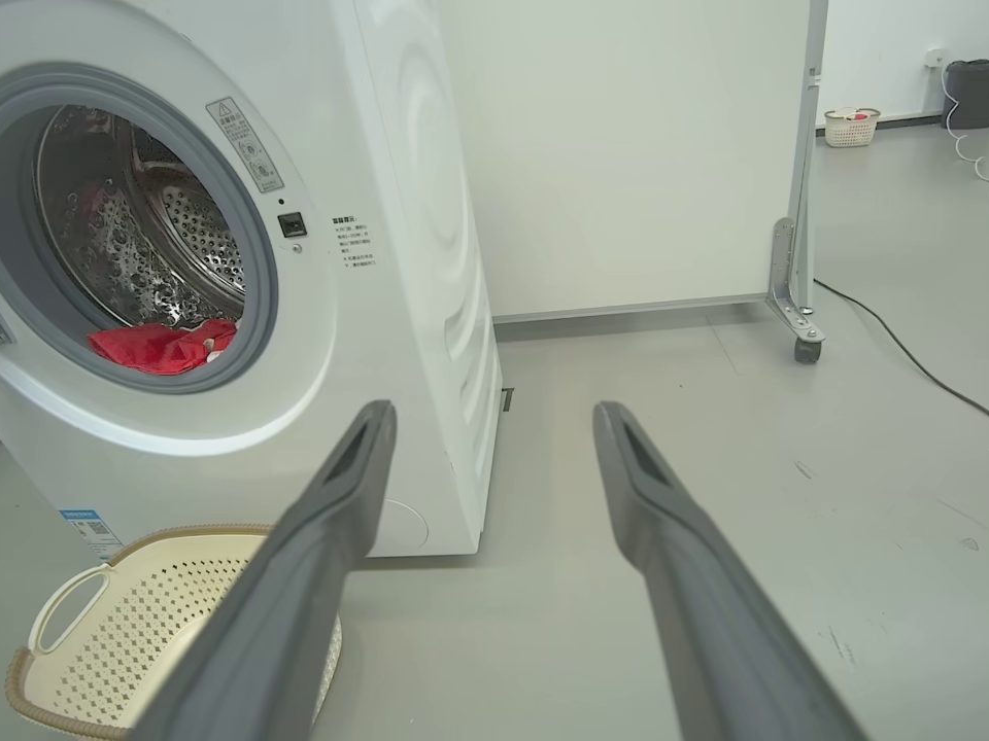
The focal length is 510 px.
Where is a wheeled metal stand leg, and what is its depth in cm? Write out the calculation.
Position in the image: (784, 230)
Edge pixels: (773, 233), (807, 362)
Size in pixels = √((807 - 773)² + (362 - 233)²) = 133 px
Physical size ≈ 24.6 cm
Distance = focal length · physical size / size in pixels = 510 · 24.6 / 133 = 94.3 cm
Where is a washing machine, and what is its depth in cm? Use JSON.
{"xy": [110, 166], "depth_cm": 63.6}
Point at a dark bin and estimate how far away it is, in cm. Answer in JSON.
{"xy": [976, 78], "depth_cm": 185.3}
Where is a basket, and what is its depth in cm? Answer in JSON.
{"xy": [83, 682], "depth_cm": 48.6}
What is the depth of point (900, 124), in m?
2.17
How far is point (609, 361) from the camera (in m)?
0.99
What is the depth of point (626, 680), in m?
0.48
